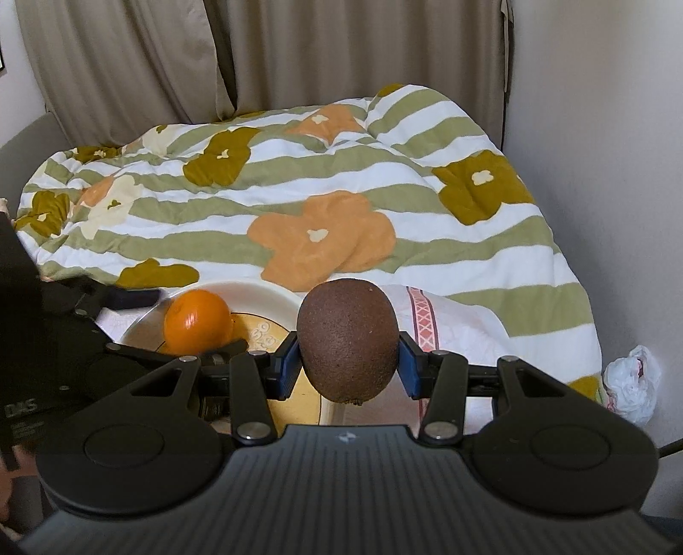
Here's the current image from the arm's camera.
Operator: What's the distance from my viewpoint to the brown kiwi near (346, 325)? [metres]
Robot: It's 0.124 metres away.
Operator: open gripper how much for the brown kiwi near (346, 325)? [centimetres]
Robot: Around 4.2 centimetres across.
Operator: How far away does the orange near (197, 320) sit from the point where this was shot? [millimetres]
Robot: Approximately 211 millimetres.
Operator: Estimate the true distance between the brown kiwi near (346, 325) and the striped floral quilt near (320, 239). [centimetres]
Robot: Roughly 46.5 centimetres in a straight line.
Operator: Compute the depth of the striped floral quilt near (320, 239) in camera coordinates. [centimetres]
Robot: Around 58.2 centimetres.
